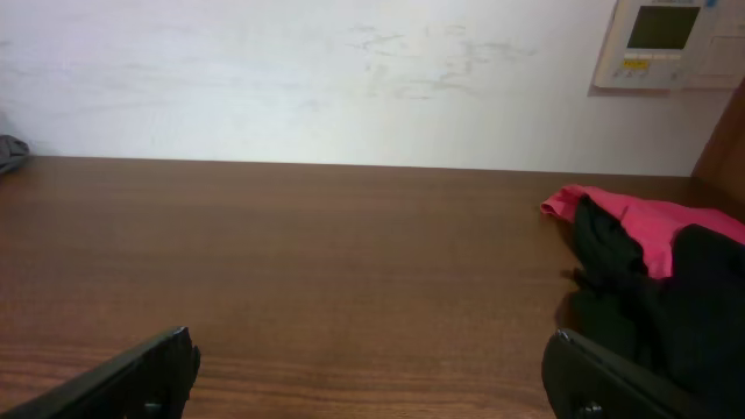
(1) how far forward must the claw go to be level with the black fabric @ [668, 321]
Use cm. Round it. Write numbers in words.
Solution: Sixteen centimetres.
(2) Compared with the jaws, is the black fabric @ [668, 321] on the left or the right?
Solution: Right.
